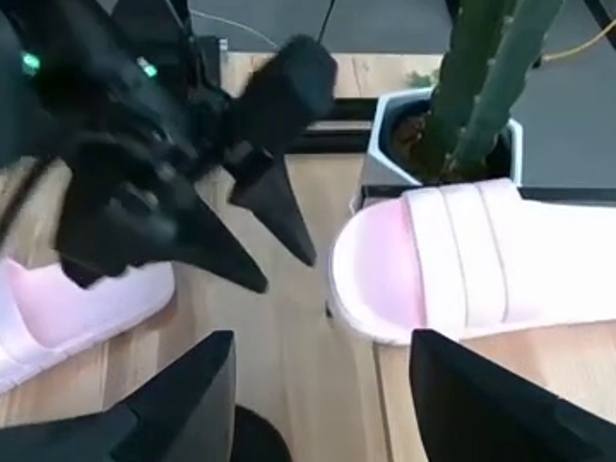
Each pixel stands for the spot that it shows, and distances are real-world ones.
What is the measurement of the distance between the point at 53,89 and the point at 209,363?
150 millimetres

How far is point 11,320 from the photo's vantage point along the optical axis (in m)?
0.428

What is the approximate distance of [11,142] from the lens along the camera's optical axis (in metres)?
0.192

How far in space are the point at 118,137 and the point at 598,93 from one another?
7.788 feet

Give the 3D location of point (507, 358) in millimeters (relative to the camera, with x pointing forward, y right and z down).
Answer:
(358, 127, 82)

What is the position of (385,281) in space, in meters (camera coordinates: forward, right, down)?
(0.347, 0.048, 0.032)

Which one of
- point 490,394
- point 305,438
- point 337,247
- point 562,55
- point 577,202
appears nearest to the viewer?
point 490,394

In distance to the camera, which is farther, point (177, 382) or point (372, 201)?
point (372, 201)

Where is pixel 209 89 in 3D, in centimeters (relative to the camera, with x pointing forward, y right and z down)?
(27.9, -5.0, -7.0)

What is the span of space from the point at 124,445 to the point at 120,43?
0.186 m

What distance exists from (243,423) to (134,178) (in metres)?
0.255

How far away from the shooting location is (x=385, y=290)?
13.54 inches

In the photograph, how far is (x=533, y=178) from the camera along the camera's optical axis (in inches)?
75.21

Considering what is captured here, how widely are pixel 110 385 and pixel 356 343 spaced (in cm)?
22.5

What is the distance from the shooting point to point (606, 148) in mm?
2042

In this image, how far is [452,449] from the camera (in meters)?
0.086

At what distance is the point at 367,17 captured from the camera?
236.9 cm

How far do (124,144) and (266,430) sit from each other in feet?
0.911

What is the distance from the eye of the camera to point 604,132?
82.34 inches

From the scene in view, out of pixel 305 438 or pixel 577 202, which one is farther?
pixel 305 438

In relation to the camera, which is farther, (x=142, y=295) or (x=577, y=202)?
(x=142, y=295)

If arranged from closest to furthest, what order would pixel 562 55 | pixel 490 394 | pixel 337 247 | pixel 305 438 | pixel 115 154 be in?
pixel 490 394
pixel 115 154
pixel 337 247
pixel 305 438
pixel 562 55

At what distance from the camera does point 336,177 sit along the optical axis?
0.641 meters
